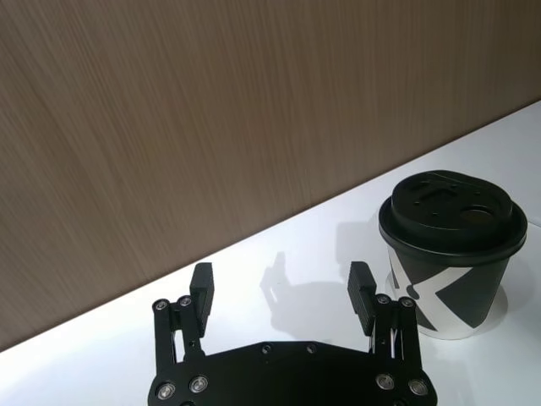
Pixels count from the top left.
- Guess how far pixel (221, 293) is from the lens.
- That's 36.9 centimetres.
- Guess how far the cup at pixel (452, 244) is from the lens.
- That's 18.4 centimetres.
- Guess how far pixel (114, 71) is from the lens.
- That's 29.0 centimetres.
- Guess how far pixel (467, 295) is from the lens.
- That's 20.9 centimetres.
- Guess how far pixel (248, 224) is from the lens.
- That's 43.5 centimetres.
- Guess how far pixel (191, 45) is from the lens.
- That's 30.7 centimetres.
